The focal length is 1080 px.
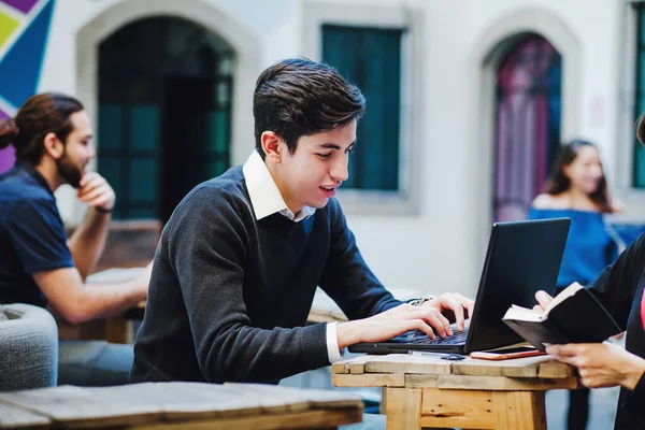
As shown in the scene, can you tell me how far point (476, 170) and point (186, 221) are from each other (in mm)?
7129

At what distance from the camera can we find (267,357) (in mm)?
2176

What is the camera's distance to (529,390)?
2.05 metres

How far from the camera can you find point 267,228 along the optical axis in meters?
2.47

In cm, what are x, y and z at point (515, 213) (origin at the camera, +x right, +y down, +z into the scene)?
(164, -1, 922)

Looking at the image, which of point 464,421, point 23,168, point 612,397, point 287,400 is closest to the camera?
point 287,400

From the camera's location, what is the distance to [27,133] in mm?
3699

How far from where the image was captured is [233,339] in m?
2.18

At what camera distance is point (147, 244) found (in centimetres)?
598

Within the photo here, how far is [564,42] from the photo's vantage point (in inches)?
323

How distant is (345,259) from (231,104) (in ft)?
19.9

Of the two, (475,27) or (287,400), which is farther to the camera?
(475,27)

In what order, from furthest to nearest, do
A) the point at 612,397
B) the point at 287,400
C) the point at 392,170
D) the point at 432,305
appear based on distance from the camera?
the point at 392,170 > the point at 612,397 > the point at 432,305 > the point at 287,400

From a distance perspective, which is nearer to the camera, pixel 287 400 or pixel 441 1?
pixel 287 400

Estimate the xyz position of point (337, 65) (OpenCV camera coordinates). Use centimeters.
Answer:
(12, -122, 878)

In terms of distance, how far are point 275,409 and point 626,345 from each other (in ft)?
3.52

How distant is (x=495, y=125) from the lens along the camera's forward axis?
923 centimetres

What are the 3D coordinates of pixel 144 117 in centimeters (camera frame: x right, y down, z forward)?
(-142, -77, 862)

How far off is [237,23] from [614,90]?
290 cm

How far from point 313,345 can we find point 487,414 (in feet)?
1.22

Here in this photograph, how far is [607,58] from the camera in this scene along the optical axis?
7785 millimetres

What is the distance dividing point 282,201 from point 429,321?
0.47 metres

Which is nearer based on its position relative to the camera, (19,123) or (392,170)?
(19,123)
